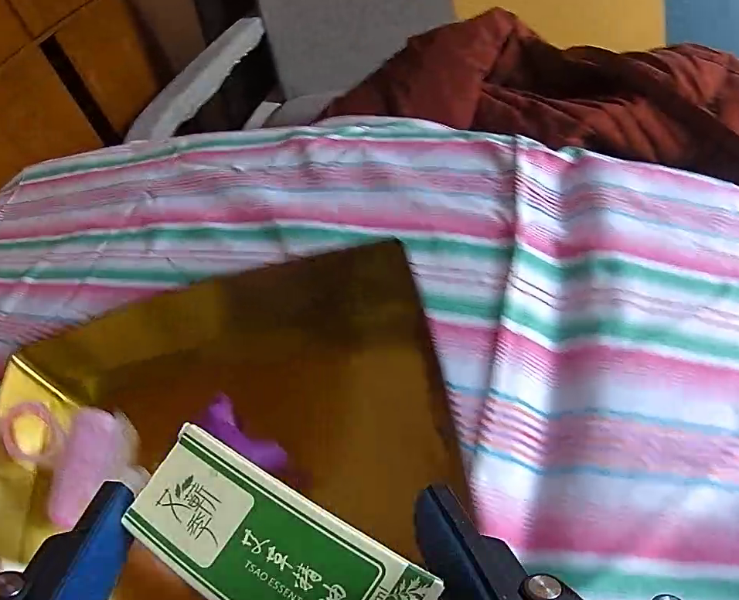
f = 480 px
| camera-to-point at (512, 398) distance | 0.23 metres. |
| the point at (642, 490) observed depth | 0.19 metres. |
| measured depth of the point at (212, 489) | 0.09 metres. |
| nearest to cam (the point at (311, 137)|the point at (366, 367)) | The point at (366, 367). |
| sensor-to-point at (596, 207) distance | 0.31 metres. |
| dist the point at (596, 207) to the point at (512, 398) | 0.16 metres. |
